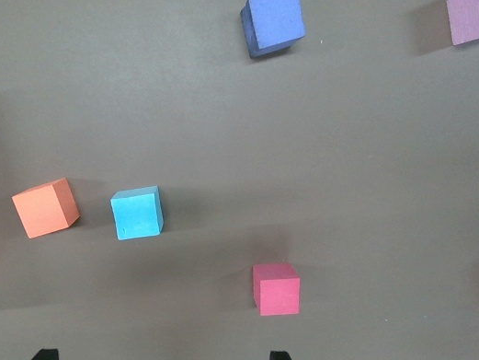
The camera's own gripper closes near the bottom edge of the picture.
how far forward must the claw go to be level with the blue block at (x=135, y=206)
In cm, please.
Approximately 33cm.
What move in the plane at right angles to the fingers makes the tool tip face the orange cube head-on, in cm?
Left 18cm; up 6cm.
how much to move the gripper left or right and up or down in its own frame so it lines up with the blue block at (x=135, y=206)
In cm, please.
Left 6cm; up 6cm.
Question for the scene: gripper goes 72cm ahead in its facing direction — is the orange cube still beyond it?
No.
